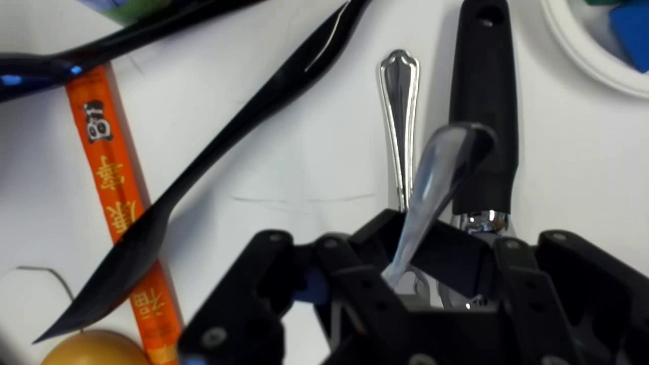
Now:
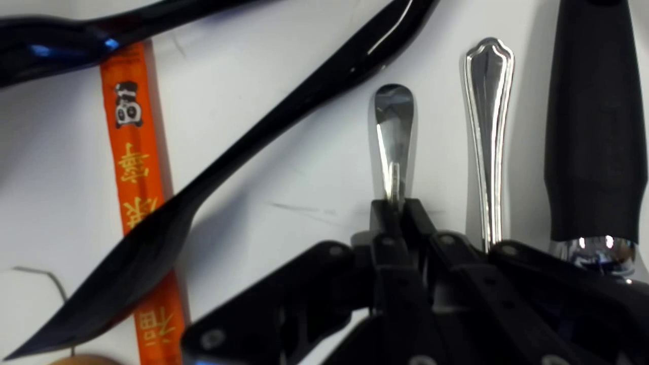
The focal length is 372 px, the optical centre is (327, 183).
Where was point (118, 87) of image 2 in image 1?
[86, 106]
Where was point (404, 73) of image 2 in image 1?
[334, 81]
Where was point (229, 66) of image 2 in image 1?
[183, 80]
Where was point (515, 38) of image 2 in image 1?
[425, 44]
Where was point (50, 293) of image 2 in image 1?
[54, 287]
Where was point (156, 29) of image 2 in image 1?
[113, 53]
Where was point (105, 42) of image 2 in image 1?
[71, 69]
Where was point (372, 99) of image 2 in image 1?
[310, 106]
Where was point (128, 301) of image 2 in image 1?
[125, 288]
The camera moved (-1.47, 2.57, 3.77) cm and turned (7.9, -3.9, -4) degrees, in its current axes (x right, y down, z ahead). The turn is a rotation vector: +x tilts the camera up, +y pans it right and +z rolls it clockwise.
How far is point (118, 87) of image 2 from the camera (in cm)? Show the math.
Match in image 1: (86, 106)
Lens distortion: small
Without the rotation = (86, 106) rotated by (-7.9, 3.9, 4) degrees = (129, 146)
Disparity in y = 146 − 87 = 59 px
Pixels from centre = 146 − 183 = -37 px
Depth = (focal length × move down − pixels from centre × move ahead) ÷ disparity = (372 × 2.57 − (-37) × 3.77) ÷ 59 = (956.04 − (-139.49)) ÷ 59 = 1095.53 ÷ 59 = 18.6 cm
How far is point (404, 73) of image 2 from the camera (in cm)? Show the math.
Match in image 1: (334, 81)
Lens distortion: small
Without the rotation = (334, 81) rotated by (-7.9, 3.9, 4) degrees = (364, 136)
Disparity in y = 136 − 73 = 63 px
Pixels from centre = 136 − 183 = -47 px
Depth = (focal length × move down − pixels from centre × move ahead) ÷ disparity = (372 × 2.57 − (-47) × 3.77) ÷ 63 = (956.04 − (-177.19)) ÷ 63 = 1133.23 ÷ 63 = 18.0 cm
